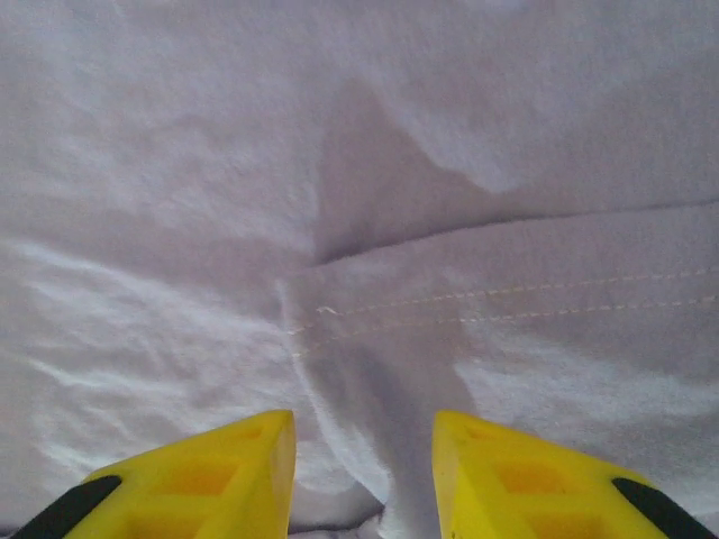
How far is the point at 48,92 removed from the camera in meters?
0.131

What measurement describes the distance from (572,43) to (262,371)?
0.127 m

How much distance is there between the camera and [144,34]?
0.390ft

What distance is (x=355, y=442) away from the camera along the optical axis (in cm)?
13.6

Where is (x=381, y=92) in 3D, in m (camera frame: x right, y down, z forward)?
(0.004, -0.044, 0.110)

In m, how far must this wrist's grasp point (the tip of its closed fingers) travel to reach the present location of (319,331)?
0.044

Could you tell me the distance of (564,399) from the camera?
4.88 inches

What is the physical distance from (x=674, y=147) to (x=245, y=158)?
10.7cm

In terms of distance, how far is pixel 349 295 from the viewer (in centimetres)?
12.8

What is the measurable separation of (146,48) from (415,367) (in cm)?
11.8

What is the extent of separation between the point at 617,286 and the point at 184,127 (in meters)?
0.125

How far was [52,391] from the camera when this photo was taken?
173 millimetres

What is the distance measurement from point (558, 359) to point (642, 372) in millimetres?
22

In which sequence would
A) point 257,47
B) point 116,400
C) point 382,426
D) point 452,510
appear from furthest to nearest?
point 116,400 → point 382,426 → point 257,47 → point 452,510

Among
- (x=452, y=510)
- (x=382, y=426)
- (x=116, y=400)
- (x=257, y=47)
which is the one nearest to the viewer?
(x=452, y=510)

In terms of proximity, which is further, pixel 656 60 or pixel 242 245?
pixel 242 245

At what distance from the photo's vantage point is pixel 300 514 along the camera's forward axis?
162mm

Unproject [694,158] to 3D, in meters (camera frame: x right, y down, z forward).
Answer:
(0.075, -0.024, 0.099)

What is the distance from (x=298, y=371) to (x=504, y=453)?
0.080 meters

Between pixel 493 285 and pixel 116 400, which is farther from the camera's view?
pixel 116 400

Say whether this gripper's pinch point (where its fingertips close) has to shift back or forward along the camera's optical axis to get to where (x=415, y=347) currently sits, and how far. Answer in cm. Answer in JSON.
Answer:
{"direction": "forward", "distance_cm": 3.6}

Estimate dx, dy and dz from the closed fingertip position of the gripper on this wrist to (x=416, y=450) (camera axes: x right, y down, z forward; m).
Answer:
(0.016, 0.023, 0.044)

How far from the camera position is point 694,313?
0.360 ft

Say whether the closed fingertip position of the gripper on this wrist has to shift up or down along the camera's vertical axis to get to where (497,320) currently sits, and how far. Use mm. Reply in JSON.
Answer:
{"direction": "up", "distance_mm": 20}

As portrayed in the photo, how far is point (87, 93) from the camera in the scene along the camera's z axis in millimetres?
129

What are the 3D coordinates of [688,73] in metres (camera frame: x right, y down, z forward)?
(0.070, -0.042, 0.094)

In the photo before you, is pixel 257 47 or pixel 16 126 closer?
pixel 257 47
